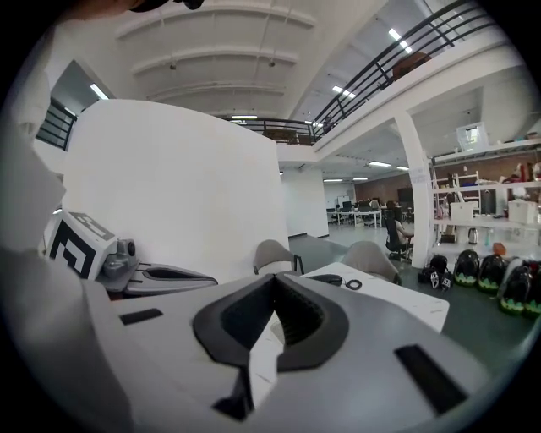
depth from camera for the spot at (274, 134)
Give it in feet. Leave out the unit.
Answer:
11.3
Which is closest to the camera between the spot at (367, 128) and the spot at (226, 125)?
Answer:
spot at (226, 125)
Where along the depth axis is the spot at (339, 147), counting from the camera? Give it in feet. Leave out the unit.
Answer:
8.2
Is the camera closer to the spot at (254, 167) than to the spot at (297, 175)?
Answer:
Yes
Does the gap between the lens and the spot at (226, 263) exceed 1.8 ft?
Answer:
Yes
